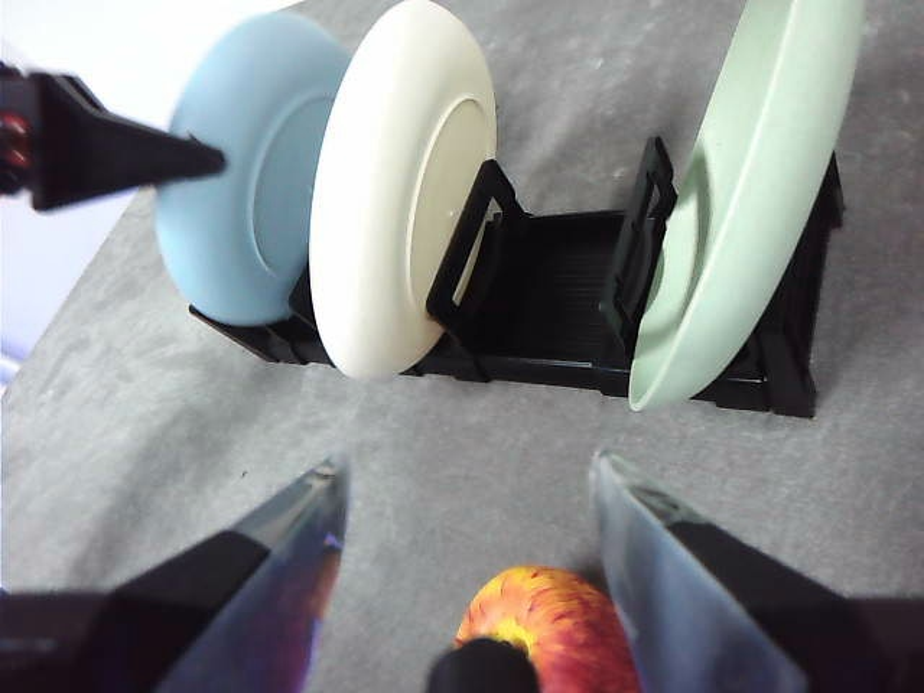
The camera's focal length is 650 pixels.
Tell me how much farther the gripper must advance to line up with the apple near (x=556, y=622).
Around 0.072 meters.
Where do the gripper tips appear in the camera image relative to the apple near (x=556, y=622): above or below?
Above.
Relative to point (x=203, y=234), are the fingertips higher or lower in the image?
Lower.
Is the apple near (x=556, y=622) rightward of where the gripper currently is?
Yes.
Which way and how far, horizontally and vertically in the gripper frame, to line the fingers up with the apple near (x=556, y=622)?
Right: 0.031 meters, down: 0.110 meters.
